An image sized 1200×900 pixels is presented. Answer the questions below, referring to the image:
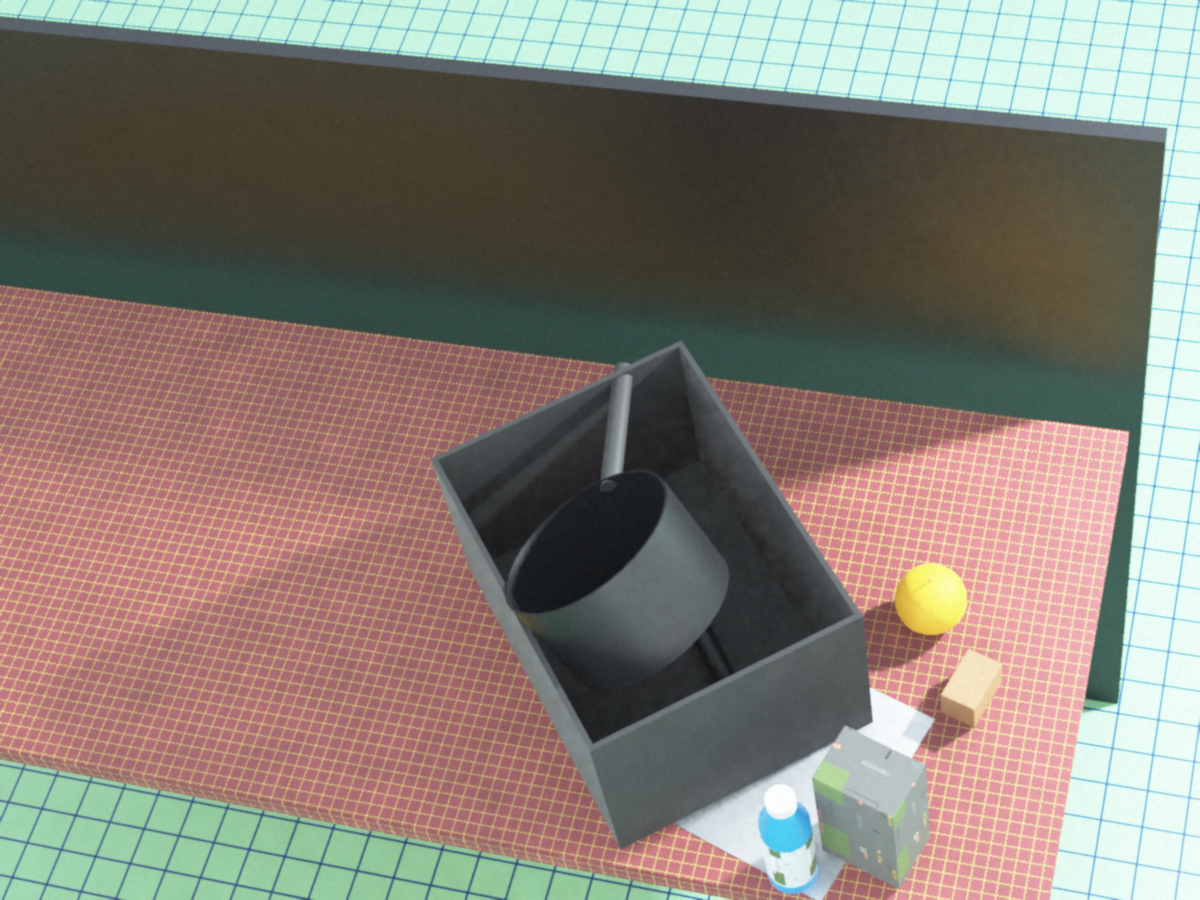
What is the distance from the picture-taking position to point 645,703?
2478 millimetres

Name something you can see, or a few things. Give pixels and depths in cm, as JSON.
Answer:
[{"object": "bottle", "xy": [787, 841], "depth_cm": 223.6}]

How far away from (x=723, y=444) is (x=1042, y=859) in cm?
55.0

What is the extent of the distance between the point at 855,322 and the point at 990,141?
367mm

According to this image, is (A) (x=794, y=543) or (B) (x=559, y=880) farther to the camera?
(B) (x=559, y=880)

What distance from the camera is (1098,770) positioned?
3.17m

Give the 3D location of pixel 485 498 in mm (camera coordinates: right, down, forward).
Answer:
(-126, 53, 2520)

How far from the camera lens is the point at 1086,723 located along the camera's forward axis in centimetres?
320.9

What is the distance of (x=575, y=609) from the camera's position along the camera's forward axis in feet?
7.28

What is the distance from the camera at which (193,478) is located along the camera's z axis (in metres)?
2.75

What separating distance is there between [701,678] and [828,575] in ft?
0.86

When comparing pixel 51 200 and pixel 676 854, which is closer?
pixel 676 854

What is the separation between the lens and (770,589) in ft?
8.32

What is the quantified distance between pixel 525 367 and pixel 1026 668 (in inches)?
28.22

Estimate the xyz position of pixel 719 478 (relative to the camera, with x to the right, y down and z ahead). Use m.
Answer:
(0.135, 0.032, 2.591)

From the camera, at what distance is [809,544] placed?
2307 mm

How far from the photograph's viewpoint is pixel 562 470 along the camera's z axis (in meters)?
2.54

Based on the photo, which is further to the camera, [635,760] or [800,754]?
[800,754]
